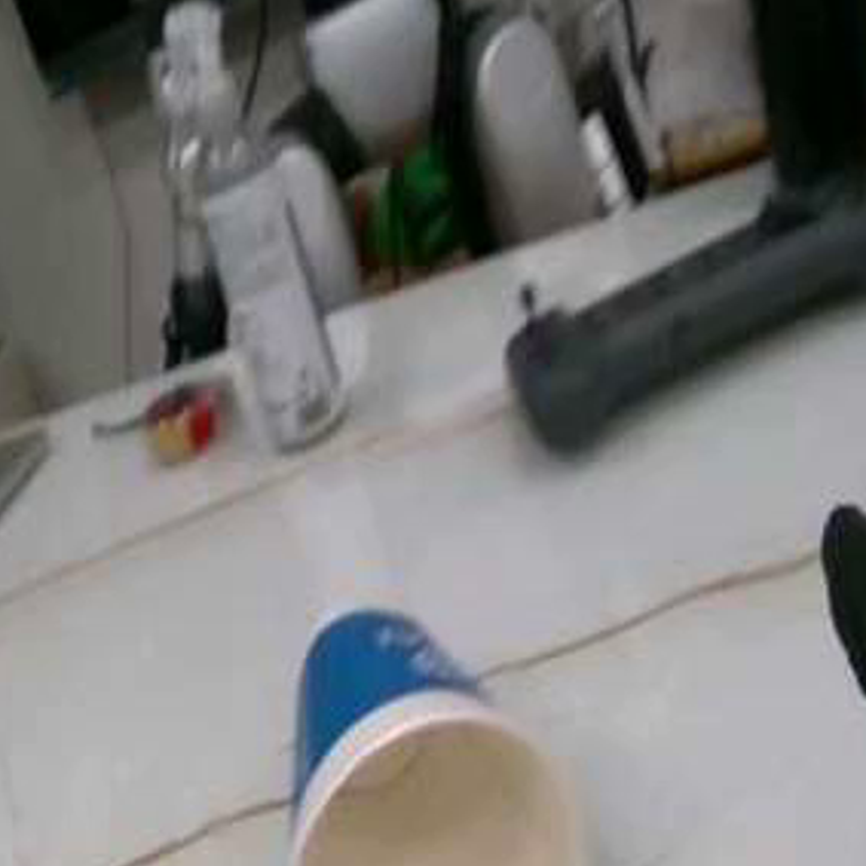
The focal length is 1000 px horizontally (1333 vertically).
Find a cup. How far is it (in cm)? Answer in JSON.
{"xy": [423, 830], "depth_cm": 30.8}
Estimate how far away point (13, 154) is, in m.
2.684
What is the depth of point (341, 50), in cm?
91.8
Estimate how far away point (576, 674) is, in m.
0.407
